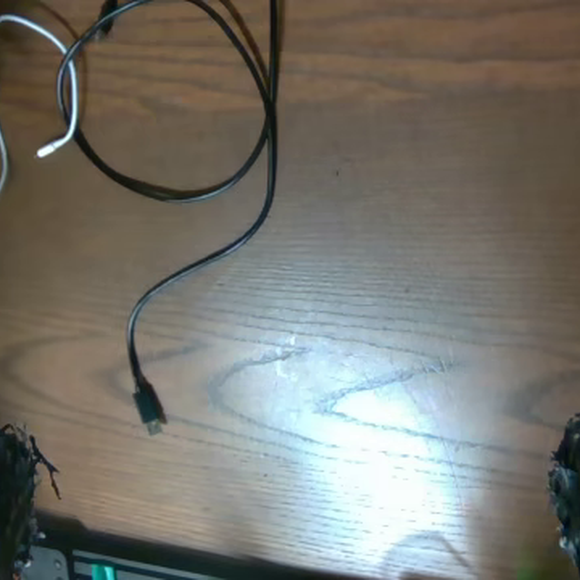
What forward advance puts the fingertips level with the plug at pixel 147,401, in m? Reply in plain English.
The approach depth from the fingertips to the plug at pixel 147,401 is about 0.293 metres.

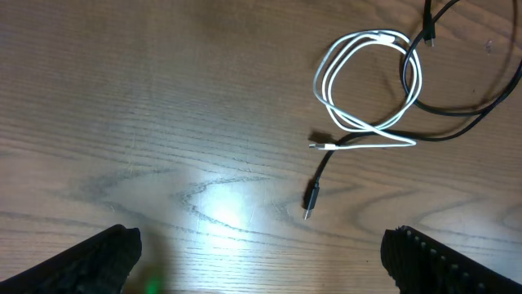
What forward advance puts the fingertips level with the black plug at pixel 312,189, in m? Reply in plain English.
The approach depth from the fingertips to the black plug at pixel 312,189 is about 0.185 metres.

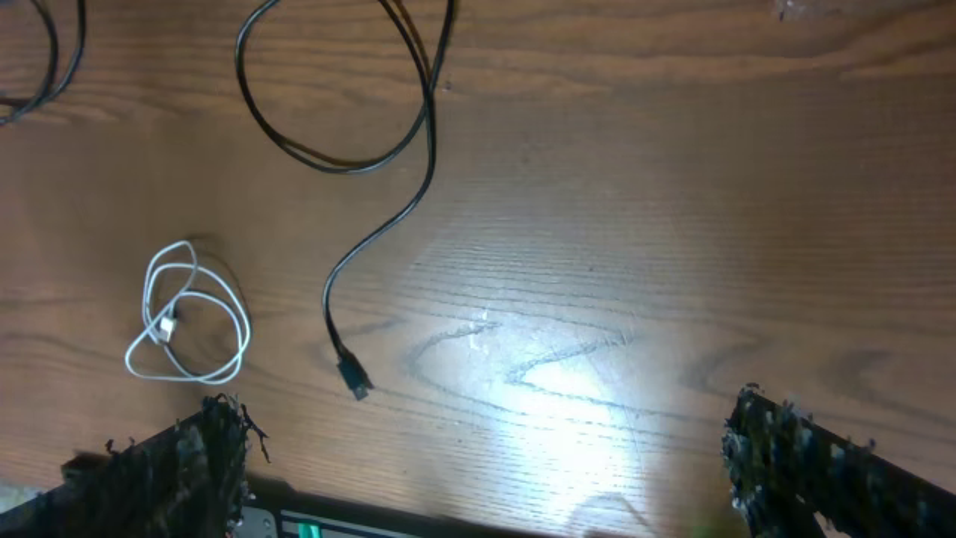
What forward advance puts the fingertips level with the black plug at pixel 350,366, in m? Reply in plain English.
The approach depth from the fingertips to the black plug at pixel 350,366 is about 0.293 metres.

